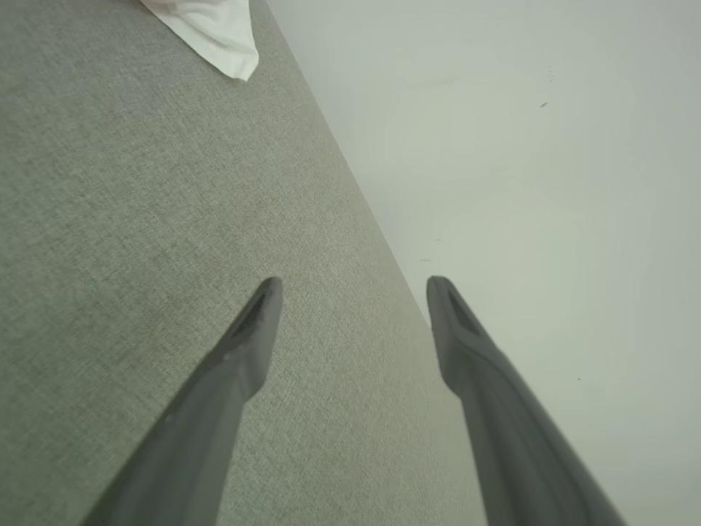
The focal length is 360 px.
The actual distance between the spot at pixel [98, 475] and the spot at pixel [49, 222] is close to 3.5 in.
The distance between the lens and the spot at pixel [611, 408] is 29.6 in.
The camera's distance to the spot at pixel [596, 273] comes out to 24.2 in.
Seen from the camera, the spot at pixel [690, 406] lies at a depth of 28.0 in.
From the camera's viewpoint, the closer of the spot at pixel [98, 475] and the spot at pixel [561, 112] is the spot at pixel [98, 475].
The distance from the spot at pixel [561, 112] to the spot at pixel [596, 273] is 11.4 in.
